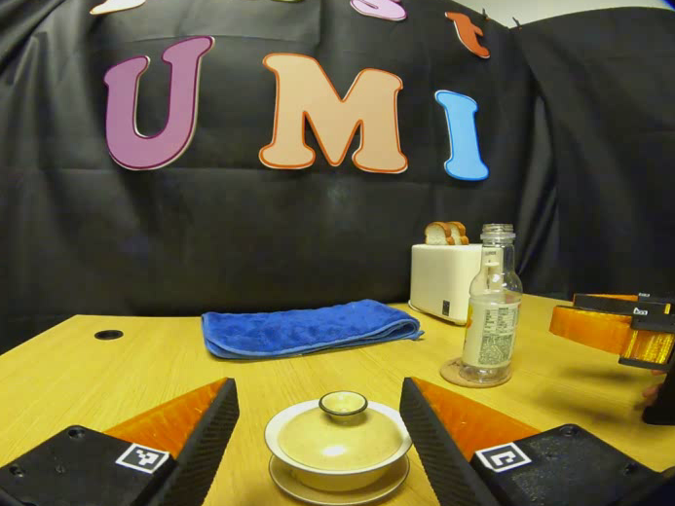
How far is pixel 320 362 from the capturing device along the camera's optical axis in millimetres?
384

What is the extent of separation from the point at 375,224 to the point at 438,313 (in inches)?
10.05

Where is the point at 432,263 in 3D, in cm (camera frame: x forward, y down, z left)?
(59.7, 2.3, -19.0)

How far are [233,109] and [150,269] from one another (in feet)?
1.329

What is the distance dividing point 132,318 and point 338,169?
560mm

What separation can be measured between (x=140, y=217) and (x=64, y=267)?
0.217 metres

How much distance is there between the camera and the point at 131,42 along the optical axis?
0.442m

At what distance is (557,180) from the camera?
668 mm

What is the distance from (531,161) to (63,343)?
3.637 ft

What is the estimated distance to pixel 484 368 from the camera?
28.6 centimetres

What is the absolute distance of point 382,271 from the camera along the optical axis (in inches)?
27.35

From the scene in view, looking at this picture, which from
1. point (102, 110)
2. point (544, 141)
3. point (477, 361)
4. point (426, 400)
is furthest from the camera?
point (544, 141)

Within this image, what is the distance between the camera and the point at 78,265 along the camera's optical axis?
47.7 centimetres

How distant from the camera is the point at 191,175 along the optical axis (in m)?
0.545

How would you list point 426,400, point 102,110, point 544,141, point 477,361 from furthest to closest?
point 544,141, point 102,110, point 477,361, point 426,400

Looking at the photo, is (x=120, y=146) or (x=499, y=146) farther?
(x=499, y=146)

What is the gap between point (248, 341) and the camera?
408mm

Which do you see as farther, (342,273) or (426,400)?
(342,273)

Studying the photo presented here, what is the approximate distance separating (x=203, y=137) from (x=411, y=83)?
519 millimetres

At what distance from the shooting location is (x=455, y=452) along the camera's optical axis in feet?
0.247

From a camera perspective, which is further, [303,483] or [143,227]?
[143,227]

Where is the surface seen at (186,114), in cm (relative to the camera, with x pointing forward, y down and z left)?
(46.6, -28.7, 27.0)

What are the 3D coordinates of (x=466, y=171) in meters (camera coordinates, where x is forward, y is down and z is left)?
(0.710, -0.228, -0.324)
